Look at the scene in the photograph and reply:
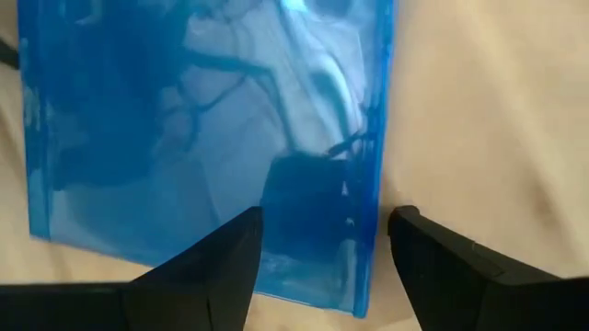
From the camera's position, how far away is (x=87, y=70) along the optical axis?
0.126 m

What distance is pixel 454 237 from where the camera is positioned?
7.7cm

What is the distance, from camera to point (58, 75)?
13.1 cm

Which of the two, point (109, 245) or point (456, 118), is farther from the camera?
point (109, 245)

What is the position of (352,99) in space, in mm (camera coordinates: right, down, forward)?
(17, -21, 95)

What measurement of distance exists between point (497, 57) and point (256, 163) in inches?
3.19

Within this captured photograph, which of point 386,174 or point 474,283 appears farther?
point 386,174

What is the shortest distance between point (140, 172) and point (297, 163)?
0.070m

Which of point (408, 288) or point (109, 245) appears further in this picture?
point (109, 245)

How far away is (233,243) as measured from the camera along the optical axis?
2.92 inches

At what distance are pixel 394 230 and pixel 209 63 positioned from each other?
3.44 inches

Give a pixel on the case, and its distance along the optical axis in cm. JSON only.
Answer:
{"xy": [184, 138], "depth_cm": 11.6}

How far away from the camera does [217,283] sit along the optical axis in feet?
0.199

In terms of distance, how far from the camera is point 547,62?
0.256 feet

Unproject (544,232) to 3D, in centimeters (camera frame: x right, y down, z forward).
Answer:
(6.9, 1.9, 8.4)

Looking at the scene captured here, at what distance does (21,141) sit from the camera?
0.146 meters

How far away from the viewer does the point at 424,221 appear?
89 mm

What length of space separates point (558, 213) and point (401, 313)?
0.055 m
